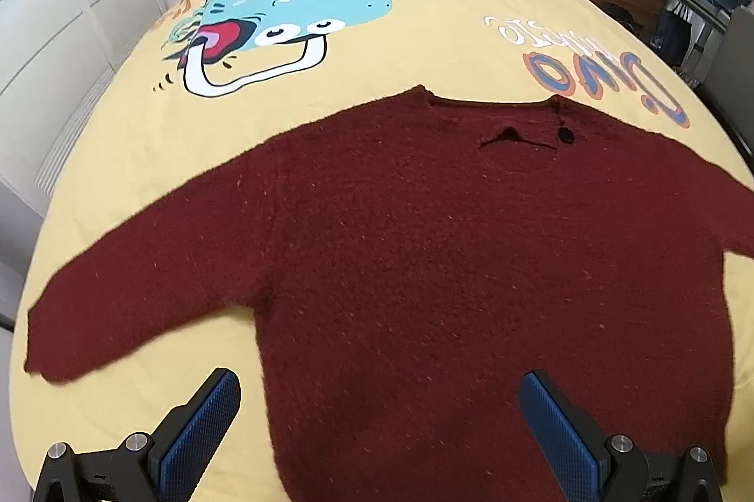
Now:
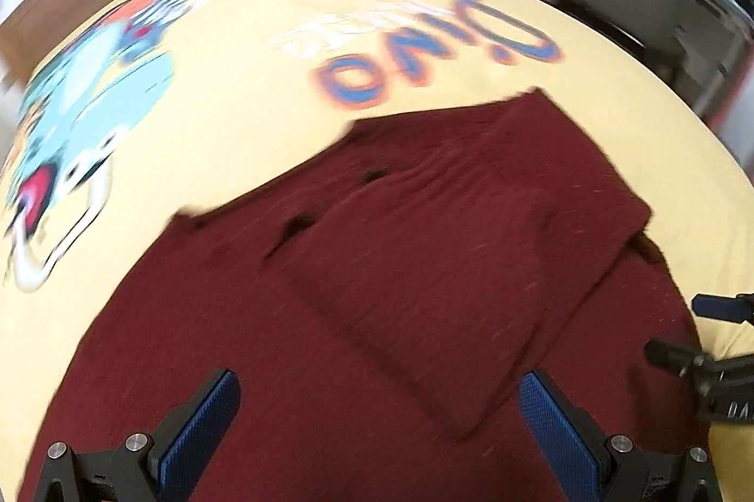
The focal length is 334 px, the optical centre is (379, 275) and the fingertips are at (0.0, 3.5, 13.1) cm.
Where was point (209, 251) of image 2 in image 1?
[438, 120]
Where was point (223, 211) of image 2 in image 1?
[451, 104]
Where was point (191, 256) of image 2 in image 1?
[422, 117]
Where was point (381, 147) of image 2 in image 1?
[571, 119]
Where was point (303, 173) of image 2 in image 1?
[516, 109]
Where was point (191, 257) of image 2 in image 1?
[422, 117]
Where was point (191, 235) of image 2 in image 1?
[425, 105]
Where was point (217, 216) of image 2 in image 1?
[445, 104]
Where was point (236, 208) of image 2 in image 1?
[462, 106]
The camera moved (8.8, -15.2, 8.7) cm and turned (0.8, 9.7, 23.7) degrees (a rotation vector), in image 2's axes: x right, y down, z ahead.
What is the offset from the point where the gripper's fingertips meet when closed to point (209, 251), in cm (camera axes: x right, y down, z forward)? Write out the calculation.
Match in image 1: (438, 120)
Lens distortion: too large to triangulate
Estimated depth ≈ 28.8 cm
Right of the camera ≈ -16.2 cm
Down from the camera ≈ -2.3 cm
Offset = (right, down, depth) - fingertips = (-16.2, -2.3, 28.8) - (0.0, 3.5, 13.1) = (-16.2, -5.8, 15.7) cm
Is that point where the fingertips would close? no
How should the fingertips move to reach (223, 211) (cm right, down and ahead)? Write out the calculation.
Match in image 1: (451, 104)
Lens distortion: too large to triangulate
Estimated depth ≈ 30.5 cm
Right of the camera ≈ -15.7 cm
Down from the camera ≈ -6.4 cm
Offset = (right, down, depth) - fingertips = (-15.7, -6.4, 30.5) - (0.0, 3.5, 13.1) = (-15.7, -9.9, 17.4) cm
Is that point where the fingertips would close? no
